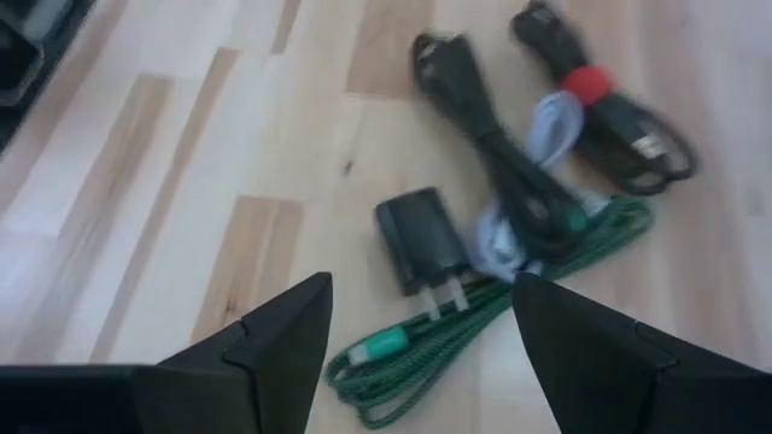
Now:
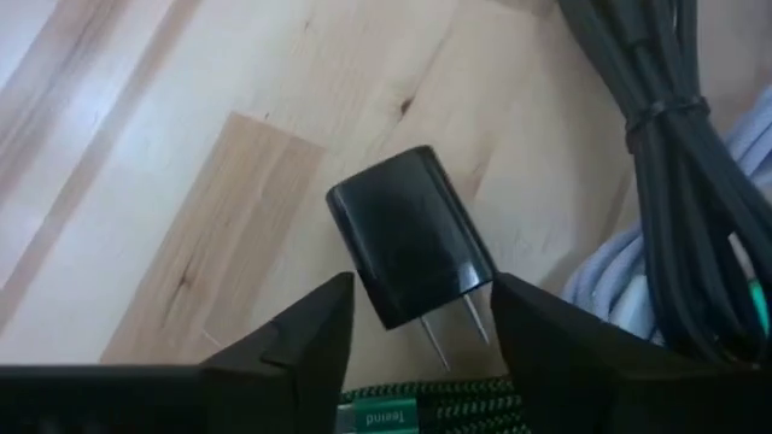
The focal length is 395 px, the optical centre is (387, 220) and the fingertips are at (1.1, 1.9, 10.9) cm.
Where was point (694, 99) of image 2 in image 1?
[496, 128]
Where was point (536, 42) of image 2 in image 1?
[413, 115]
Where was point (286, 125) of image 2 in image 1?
[276, 194]
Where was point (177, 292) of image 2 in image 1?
[226, 315]
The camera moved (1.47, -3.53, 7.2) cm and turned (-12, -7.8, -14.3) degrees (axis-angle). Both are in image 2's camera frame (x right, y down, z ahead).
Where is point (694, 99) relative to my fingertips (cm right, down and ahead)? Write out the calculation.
Same point in image 1: (496, 128)
Lens distortion: small
Without the rotation = (496, 128) rotated by (12, 7.8, 14.3) degrees = (600, 70)
Shift in x = 600 - 694 = -94 px
Pixels from centre = 600 - 387 = 213 px
Depth = (focal length × move right - pixels from centre × move ahead) / shift = (395 × 1.47 - 213 × 7.2) / (-94) = (580.65 - 1533.6) / (-94) = -952.95 / (-94) = 10.1 cm
Right of the camera ≈ 8.0 cm
Down from the camera ≈ -3.2 cm
From the fingertips = (right, down, depth) - fingertips = (8.0, -3.2, 10.1) - (1.1, 1.9, 10.9) = (6.9, -5.1, -0.8) cm
Between the fingers? no
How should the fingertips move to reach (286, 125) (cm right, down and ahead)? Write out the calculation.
Same point in image 1: (276, 194)
Lens distortion: small
Without the rotation = (276, 194) rotated by (12, 7.8, 14.3) degrees = (349, 90)
Shift in x = 349 - 286 = 63 px
Pixels from centre = 349 - 387 = -38 px
Depth = (focal length × move right - pixels from centre × move ahead) / shift = (395 × 1.47 - (-38) × 7.2) / 63 = (580.65 - (-273.6)) / 63 = 854.25 / 63 = 13.6 cm
Right of the camera = (x - centre x) × depth / focal length = (286 - 387) × 13.6 / 395 = -3.5 cm
Down from the camera = (y - centre y) × depth / focal length = (125 - 220) × 13.6 / 395 = -3.3 cm
From the fingertips = (right, down, depth) - fingertips = (-3.5, -3.3, 13.6) - (1.1, 1.9, 10.9) = (-4.6, -5.2, 2.7) cm
Between the fingers? no
